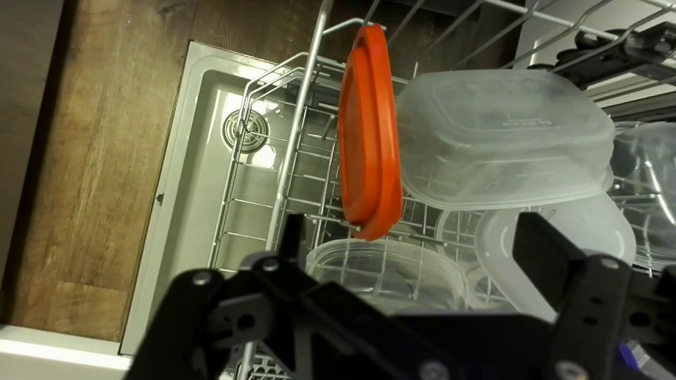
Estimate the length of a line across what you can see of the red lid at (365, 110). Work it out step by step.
Real size ≈ 15.8 cm
Edges: (360, 27), (375, 239)
Size in the image = √((375 - 360)² + (239 - 27)²) = 213 px
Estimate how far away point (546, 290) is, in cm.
13.8
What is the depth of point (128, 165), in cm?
88.2
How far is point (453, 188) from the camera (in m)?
0.32
